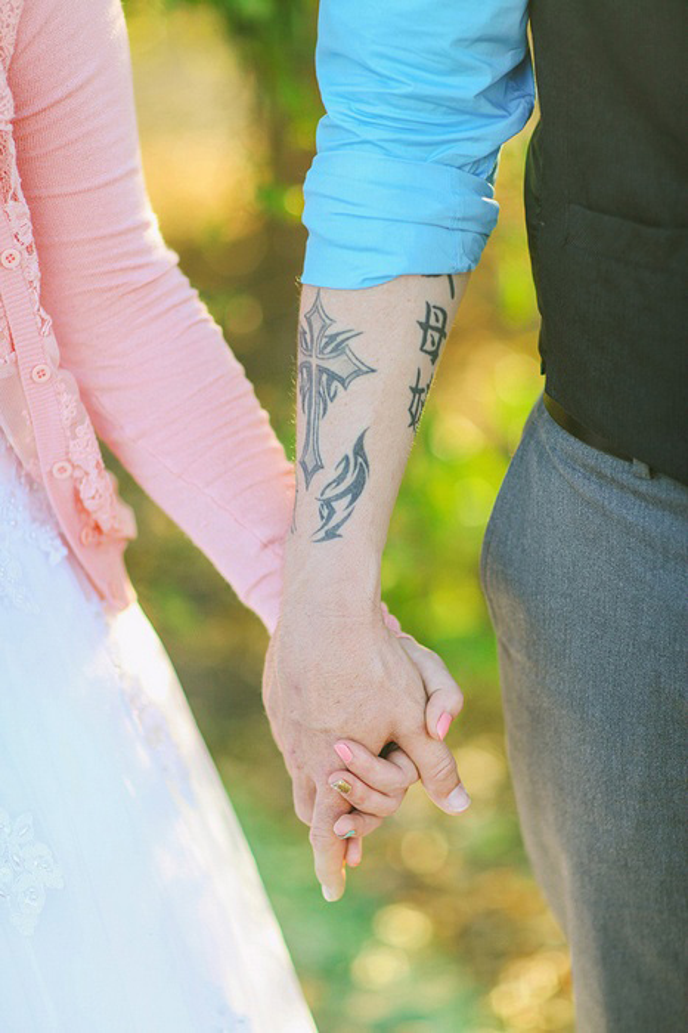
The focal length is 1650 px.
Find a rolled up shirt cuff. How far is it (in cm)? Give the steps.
Location: (391, 219)
Edge pixels: (304, 223), (498, 213)
Size in the image = √((498 - 304)² + (223 - 213)²) = 194 px
Actual size ≈ 12.8 cm
Distance = focal length · actual size / size in the image = 1650 · 12.8 / 194 = 108.9 cm
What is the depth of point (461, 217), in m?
1.108
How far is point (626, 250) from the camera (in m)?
1.032
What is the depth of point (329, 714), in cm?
109.7
